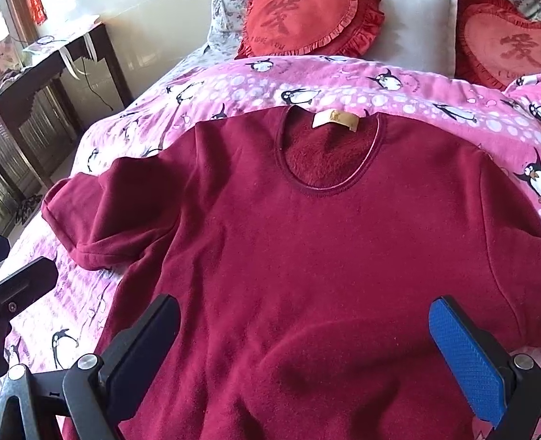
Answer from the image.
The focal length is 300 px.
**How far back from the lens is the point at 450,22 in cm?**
53.4

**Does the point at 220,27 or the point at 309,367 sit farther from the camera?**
point at 220,27

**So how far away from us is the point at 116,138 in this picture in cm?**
45.9

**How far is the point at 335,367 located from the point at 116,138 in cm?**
48.5

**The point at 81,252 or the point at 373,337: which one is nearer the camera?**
point at 373,337

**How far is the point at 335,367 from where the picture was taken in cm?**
17.8

